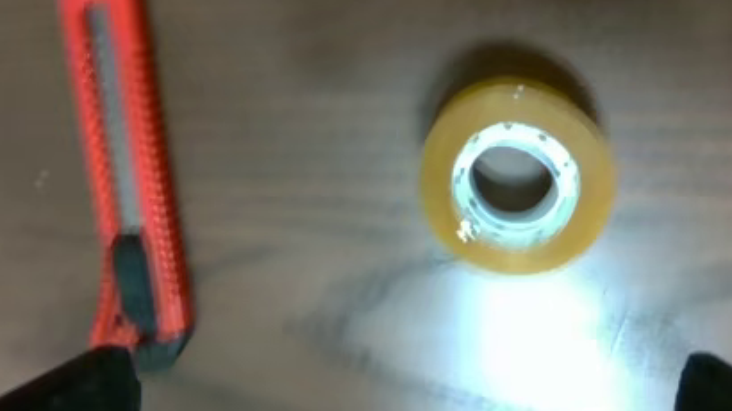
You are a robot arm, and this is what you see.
need distance the spot at pixel (163, 356) to the spot at pixel (179, 2)
I need it in centimeters. Answer in a sentence. Answer: They're about 12.5 cm apart.
From where this photo was taken, how far away is the spot at pixel (179, 2)? I need it in centimeters. Answer in a sentence. Answer: The depth is 18.1 cm.
The spot at pixel (163, 356) vs the spot at pixel (188, 83): how much deeper into the scene is the first? I need it in centimeters. Tell me briefly. Answer: by 3.0 cm
Does the spot at pixel (549, 304) or the spot at pixel (586, 29) sit farther from the camera? Answer in a sentence. Answer: That's the spot at pixel (549, 304).
farther from camera: the spot at pixel (240, 211) or the spot at pixel (679, 106)? Answer in a sentence. Answer: The spot at pixel (240, 211) is the farther one.
Q: distance between the spot at pixel (240, 211) and the spot at pixel (679, 106)? I need it in centimeters. Answer in a sentence. Answer: My estimate is 14.3 cm.
